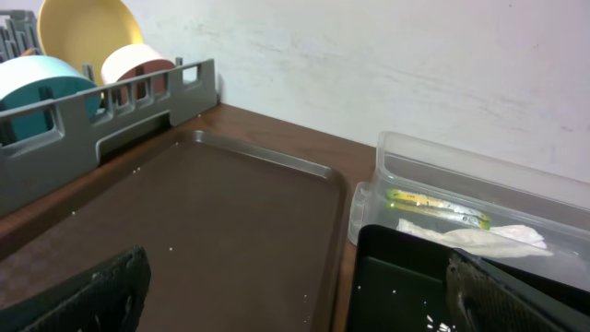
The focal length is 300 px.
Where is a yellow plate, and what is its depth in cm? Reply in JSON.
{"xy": [87, 28], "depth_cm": 48.6}
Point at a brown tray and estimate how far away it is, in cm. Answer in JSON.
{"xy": [228, 207], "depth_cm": 37.3}
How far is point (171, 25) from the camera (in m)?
0.628
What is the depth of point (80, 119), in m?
0.353
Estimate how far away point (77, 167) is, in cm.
36.6
